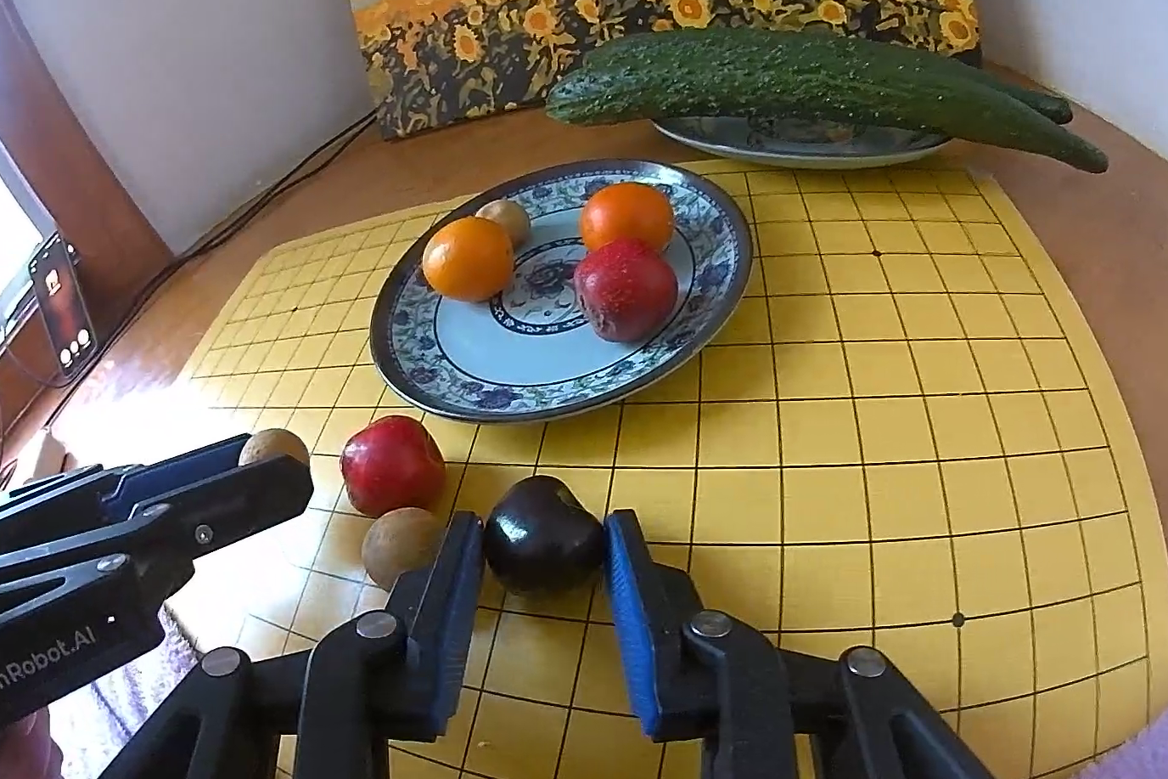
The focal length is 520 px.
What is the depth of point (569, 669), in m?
0.116
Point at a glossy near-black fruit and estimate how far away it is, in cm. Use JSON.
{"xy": [543, 543], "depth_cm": 11.2}
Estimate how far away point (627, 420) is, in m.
0.158
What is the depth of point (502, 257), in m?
0.193
